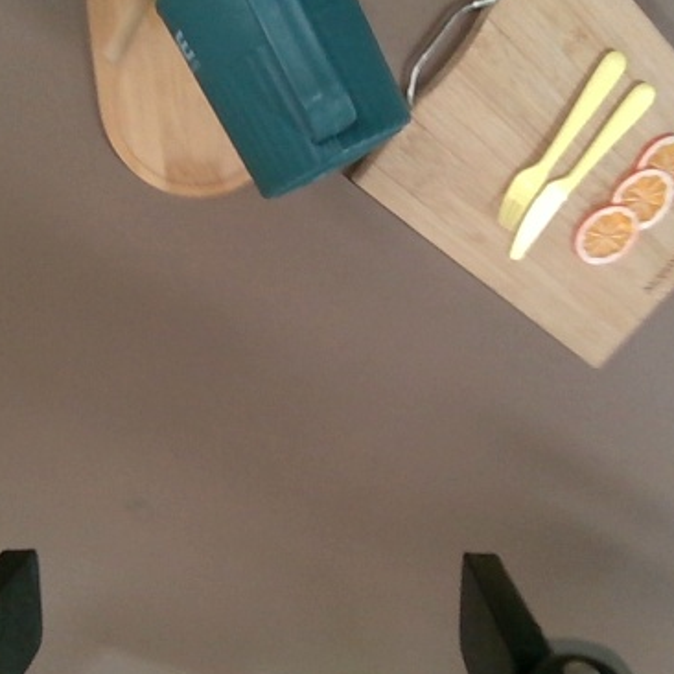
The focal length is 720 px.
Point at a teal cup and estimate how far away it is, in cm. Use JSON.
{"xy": [262, 13], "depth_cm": 26.2}
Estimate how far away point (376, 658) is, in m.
0.847
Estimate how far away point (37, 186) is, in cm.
52.4
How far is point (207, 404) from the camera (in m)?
0.640
